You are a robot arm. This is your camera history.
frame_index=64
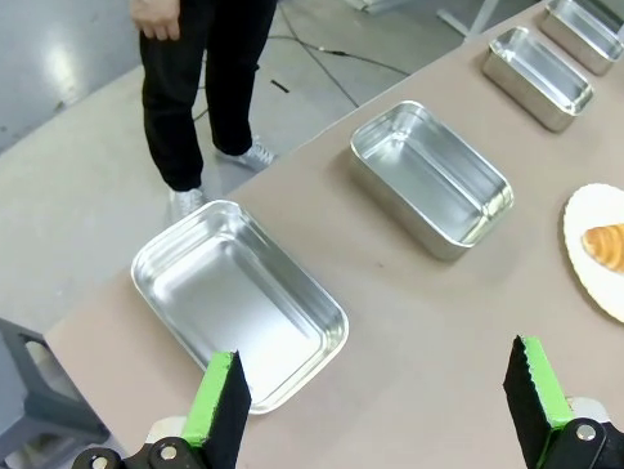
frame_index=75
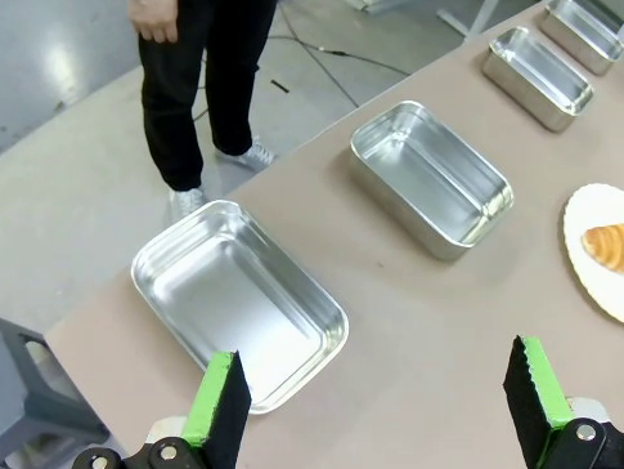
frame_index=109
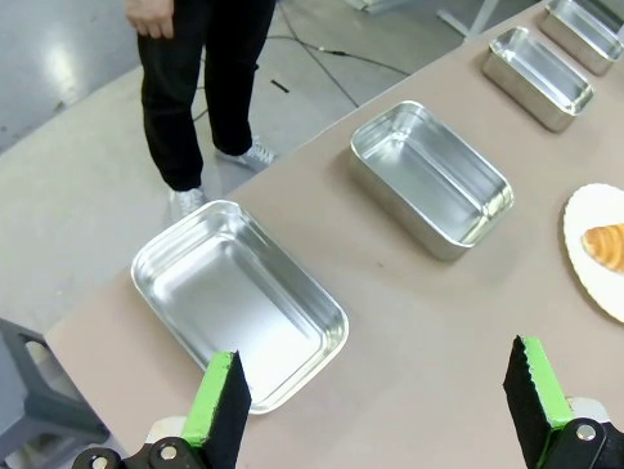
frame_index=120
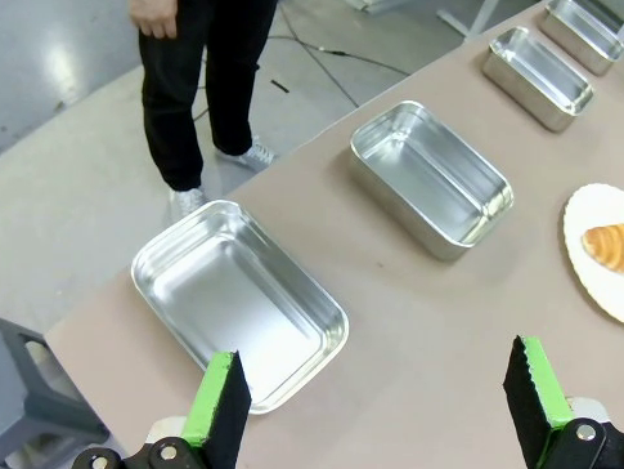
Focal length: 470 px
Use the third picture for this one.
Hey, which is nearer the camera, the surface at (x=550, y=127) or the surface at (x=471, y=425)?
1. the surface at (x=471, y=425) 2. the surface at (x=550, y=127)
1. the surface at (x=471, y=425)
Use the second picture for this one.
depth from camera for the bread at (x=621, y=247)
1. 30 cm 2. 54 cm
2. 54 cm
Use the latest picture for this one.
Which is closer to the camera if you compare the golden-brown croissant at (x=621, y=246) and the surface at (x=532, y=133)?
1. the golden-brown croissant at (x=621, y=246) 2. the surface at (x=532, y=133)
1. the golden-brown croissant at (x=621, y=246)
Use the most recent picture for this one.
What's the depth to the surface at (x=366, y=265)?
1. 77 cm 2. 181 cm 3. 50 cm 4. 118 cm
3. 50 cm
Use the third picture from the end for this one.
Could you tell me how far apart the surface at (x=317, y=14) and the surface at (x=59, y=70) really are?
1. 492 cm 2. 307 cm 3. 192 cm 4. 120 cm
4. 120 cm
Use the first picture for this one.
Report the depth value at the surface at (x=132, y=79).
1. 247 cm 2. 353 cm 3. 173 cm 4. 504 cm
3. 173 cm
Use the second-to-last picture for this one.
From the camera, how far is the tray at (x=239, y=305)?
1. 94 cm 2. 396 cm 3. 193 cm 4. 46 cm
4. 46 cm
